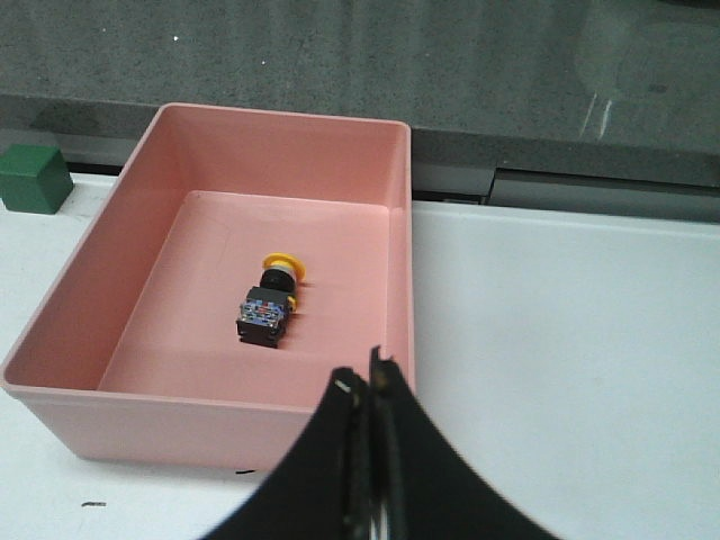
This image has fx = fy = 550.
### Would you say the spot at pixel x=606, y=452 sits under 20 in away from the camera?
Yes.

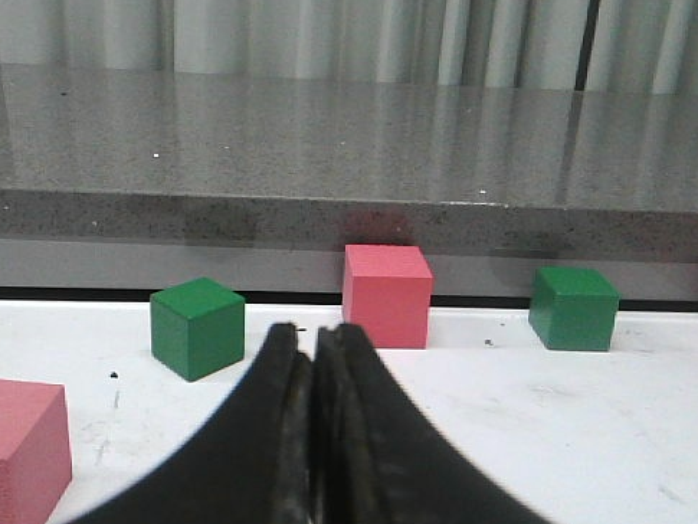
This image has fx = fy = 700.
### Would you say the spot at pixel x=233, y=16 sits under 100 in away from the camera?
Yes.

